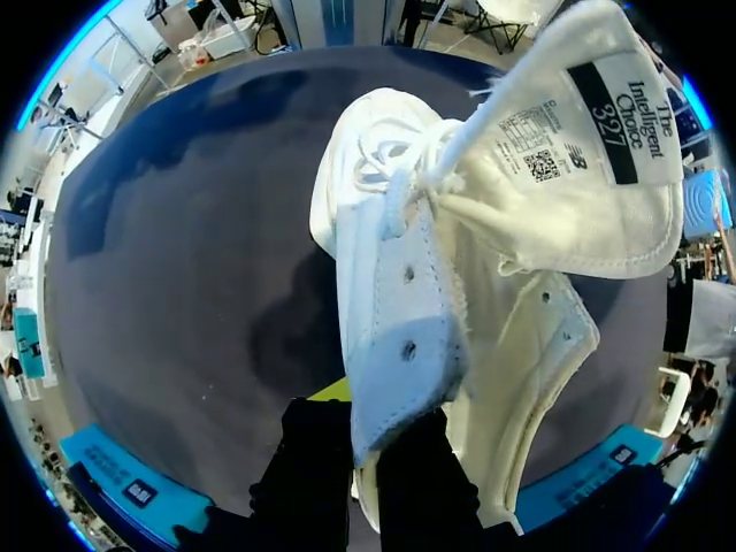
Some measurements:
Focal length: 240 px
- What distance separates the surface at <434, 81> from the camera? Use a full sentence.
- The picture puts the surface at <434, 81> at a depth of 221mm.
- Quick one: depth of the surface at <225, 152>? Use a full sentence.
- The depth of the surface at <225, 152> is 211mm.
- Could you estimate how far the surface at <220, 296> is from the camera? Use a full sentence.
- In camera coordinates, the surface at <220, 296> has a depth of 205mm.
- Is the surface at <313, 291> more distant from the camera than 160mm?
- Yes.
- How far does the camera sit from the surface at <254, 160>? Use a full sentence.
- The surface at <254, 160> appears at a camera distance of 211mm.
- The surface at <236, 159> — depth? Use a full sentence.
- The distance from the camera to the surface at <236, 159> comes out to 211mm.
- Let me know the depth of the surface at <185, 285>. Use a full sentence.
- The depth of the surface at <185, 285> is 204mm.
- What is the distance between the surface at <313, 291> and the surface at <220, 296>, measured point to point? Use a full sentence.
- Between the surface at <313, 291> and the surface at <220, 296>, the distance is 95mm.
